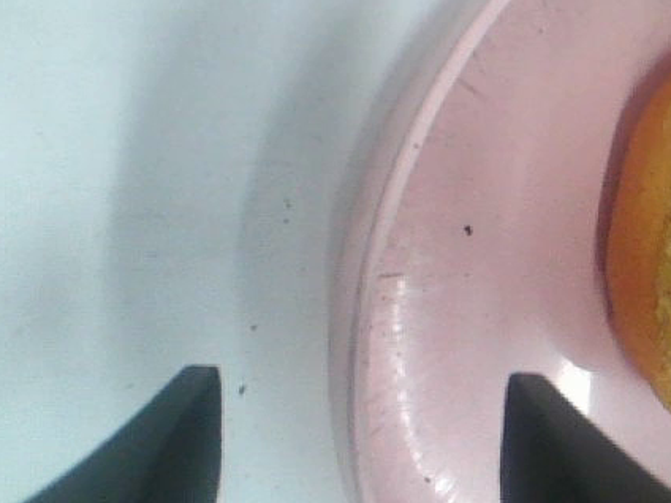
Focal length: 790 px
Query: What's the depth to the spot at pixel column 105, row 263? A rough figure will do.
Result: about 14 cm
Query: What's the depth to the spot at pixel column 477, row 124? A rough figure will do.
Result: about 16 cm
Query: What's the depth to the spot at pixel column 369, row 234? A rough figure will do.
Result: about 16 cm
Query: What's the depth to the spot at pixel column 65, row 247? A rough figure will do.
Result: about 14 cm
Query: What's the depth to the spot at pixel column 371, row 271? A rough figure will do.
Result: about 16 cm
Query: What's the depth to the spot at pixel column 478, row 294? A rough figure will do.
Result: about 17 cm
